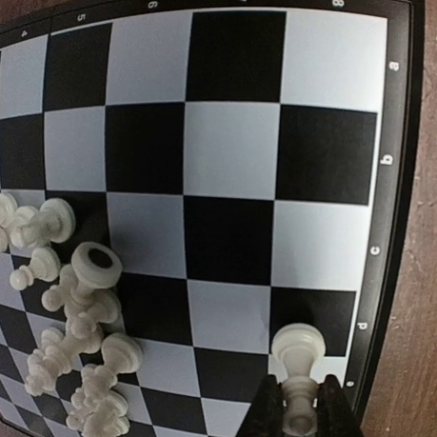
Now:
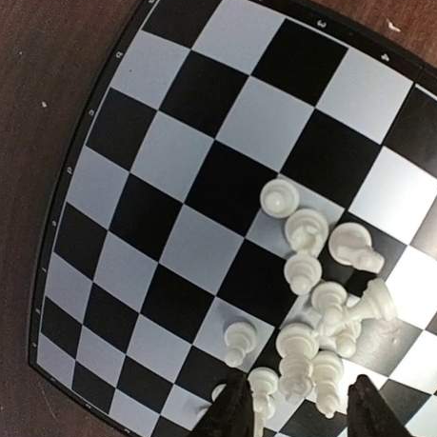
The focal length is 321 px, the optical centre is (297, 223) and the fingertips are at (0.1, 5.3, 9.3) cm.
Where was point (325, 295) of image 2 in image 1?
[63, 279]
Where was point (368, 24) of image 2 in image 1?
[32, 8]
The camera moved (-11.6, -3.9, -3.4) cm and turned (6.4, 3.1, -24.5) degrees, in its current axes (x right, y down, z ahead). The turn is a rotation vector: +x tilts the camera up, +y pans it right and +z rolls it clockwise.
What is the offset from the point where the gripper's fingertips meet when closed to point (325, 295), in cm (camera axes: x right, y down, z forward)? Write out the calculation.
Same point in image 1: (63, 279)
Lens distortion: too large to triangulate
Depth ≈ 13.3 cm
Right of the camera = (x − centre x) × depth ÷ focal length = (325 − 297) × 13.3 ÷ 321 = 1.2 cm
Down from the camera = (y − centre y) × depth ÷ focal length = (295 − 223) × 13.3 ÷ 321 = 3.0 cm
From the fingertips = (right, down, depth) − fingertips = (1.2, 3.0, 13.3) − (0.1, 5.3, 9.3) = (1.1, -2.3, 4.0) cm
Between the fingers? no
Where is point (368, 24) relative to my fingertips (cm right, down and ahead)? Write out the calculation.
Same point in image 1: (32, 8)
Lens distortion: too large to triangulate
Depth ≈ 13.6 cm
Right of the camera ≈ 3.6 cm
Down from the camera ≈ -9.9 cm
From the fingertips = (right, down, depth) − fingertips = (3.6, -9.9, 13.6) − (0.1, 5.3, 9.3) = (3.5, -15.2, 4.3) cm
Between the fingers? no
